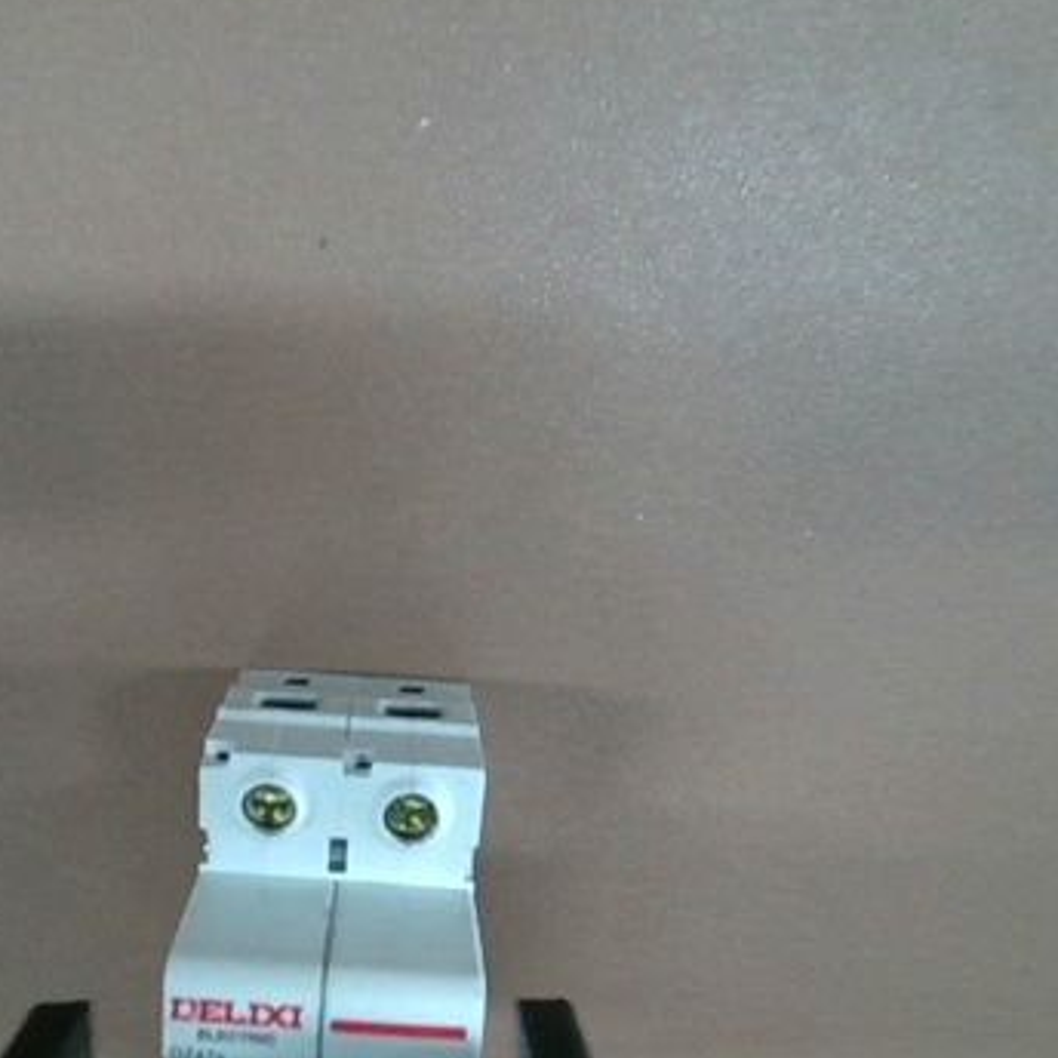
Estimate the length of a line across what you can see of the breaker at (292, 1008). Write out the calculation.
Physical size ≈ 3.7 cm
Opposite edges: (164, 1002), (483, 1017)
Size in pixels = √((483 − 164)² + (1017 − 1002)²) = 319 px
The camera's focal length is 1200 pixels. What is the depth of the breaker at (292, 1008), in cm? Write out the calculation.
Depth = focal length × physical size ÷ size in pixels = 1200 × 3.7 ÷ 319 = 13.9 cm
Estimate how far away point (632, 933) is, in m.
0.20
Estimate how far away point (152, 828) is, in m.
0.20
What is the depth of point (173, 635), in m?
0.19
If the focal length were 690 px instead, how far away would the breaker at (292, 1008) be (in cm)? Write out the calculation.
Depth = focal length × physical size ÷ size in pixels = 690 × 3.7 ÷ 319 = 8.0 cm
